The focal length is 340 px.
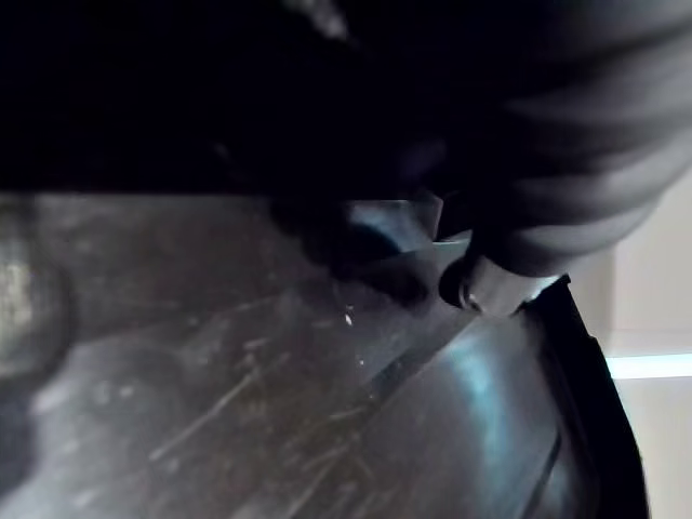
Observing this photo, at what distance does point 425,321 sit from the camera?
12.5cm

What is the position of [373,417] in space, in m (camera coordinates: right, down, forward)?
(0.006, 0.040, 0.098)

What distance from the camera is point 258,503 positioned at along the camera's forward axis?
0.225 feet

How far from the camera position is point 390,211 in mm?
117

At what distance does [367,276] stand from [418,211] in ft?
0.125

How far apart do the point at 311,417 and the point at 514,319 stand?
136mm

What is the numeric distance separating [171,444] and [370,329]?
59 millimetres

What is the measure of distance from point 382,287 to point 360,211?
0.083ft

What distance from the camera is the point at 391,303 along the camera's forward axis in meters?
0.113

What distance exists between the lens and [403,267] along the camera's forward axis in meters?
0.118

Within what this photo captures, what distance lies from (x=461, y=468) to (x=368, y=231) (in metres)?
0.094

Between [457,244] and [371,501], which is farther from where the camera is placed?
[457,244]

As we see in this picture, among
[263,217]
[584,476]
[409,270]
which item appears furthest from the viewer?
[584,476]

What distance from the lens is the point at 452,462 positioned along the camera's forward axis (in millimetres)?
123

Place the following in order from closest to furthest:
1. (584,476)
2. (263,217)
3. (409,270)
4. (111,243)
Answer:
(111,243) < (263,217) < (409,270) < (584,476)

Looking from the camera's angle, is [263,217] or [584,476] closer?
[263,217]

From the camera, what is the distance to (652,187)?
50 millimetres

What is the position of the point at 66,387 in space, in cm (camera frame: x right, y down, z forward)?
(-4.4, 1.7, 5.2)

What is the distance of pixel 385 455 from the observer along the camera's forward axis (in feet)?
0.319

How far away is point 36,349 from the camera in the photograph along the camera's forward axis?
0.166 ft

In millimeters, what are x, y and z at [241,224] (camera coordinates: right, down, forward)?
(-26, -13, 80)

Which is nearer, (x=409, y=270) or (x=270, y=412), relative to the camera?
(x=270, y=412)
